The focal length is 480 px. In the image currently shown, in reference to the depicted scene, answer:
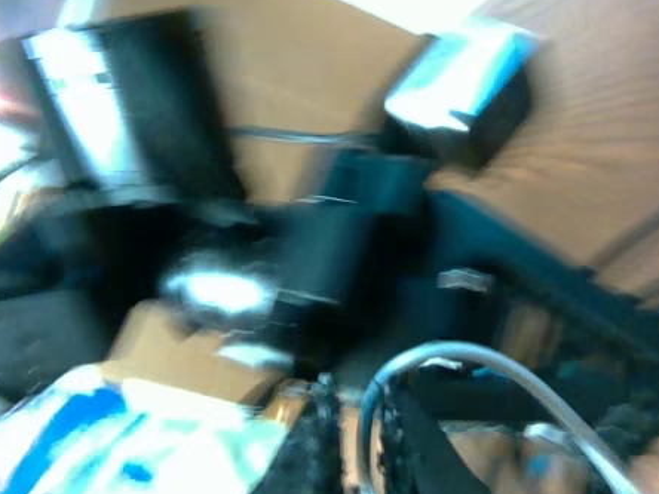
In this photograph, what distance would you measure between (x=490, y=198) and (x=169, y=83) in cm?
42.5

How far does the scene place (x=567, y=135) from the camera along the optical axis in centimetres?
42.0

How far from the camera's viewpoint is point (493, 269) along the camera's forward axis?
4.93 inches

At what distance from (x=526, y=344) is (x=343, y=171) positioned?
6.6cm

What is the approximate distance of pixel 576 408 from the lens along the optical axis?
0.362 feet

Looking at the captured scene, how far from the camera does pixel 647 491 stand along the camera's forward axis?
25.3 cm

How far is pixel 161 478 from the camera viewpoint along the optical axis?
0.898m

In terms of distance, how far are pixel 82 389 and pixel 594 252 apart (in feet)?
2.802

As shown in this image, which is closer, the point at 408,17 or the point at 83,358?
the point at 83,358

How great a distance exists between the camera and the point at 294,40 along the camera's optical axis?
2.965ft

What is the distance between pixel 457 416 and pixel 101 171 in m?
0.136

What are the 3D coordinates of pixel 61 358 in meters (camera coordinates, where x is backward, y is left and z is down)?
(-0.176, 0.097, 0.040)

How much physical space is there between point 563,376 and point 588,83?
0.389 m

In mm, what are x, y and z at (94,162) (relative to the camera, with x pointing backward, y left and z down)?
(-163, 79, -28)

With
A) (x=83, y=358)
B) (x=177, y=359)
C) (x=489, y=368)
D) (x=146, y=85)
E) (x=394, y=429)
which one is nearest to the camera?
(x=394, y=429)

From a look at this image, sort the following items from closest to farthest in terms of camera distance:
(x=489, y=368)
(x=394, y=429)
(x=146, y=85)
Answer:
(x=394, y=429)
(x=489, y=368)
(x=146, y=85)

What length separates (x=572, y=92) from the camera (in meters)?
0.433

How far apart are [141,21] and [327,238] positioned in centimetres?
8.9

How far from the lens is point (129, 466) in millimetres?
886

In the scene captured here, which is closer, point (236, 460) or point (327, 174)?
point (327, 174)

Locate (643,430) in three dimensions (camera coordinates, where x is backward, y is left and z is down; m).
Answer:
(-0.104, -0.070, 0.041)

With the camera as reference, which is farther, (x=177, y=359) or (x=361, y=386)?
(x=177, y=359)

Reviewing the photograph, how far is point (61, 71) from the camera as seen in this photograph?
15.0 centimetres
